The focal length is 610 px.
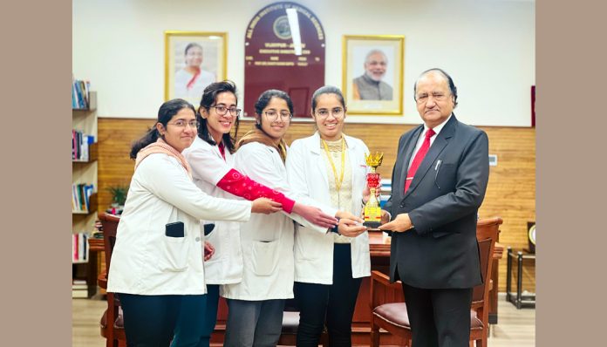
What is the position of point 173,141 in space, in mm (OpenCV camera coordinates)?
(-557, -136, 2623)

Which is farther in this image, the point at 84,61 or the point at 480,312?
the point at 84,61

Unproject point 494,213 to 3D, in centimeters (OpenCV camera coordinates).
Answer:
(205, 43, 662)

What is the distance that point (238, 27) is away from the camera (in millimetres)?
6398

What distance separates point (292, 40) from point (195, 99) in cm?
118

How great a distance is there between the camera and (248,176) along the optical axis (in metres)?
2.83

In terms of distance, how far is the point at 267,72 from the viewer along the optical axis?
6410 mm

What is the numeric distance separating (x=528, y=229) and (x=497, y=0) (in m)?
2.45

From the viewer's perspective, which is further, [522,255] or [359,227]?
[522,255]

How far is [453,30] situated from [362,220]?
4.23m

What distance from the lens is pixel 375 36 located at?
6.43m

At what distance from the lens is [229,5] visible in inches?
251

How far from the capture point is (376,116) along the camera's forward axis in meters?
6.52

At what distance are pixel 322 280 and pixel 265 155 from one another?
0.63 m

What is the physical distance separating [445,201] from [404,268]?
0.36 m

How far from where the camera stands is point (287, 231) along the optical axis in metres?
2.88

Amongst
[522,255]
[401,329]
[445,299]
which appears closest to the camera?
[445,299]

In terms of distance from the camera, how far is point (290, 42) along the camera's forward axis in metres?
6.40

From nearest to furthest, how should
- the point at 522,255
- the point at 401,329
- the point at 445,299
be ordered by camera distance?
the point at 445,299 < the point at 401,329 < the point at 522,255

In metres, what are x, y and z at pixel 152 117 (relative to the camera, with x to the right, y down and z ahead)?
(-1.59, -0.59, 6.46)

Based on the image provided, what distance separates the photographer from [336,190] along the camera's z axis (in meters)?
2.94

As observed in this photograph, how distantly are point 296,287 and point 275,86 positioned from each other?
3777 mm

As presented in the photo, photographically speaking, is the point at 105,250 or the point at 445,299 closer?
the point at 445,299
